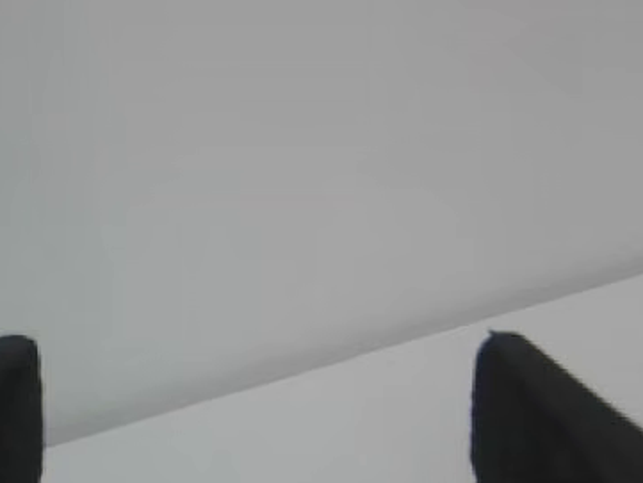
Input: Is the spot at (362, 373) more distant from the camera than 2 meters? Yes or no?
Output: No.
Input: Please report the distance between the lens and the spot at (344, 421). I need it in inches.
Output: About 23.4 inches.
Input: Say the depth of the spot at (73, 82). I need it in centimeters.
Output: About 48.3 centimeters.
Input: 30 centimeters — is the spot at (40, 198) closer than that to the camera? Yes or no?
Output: No.
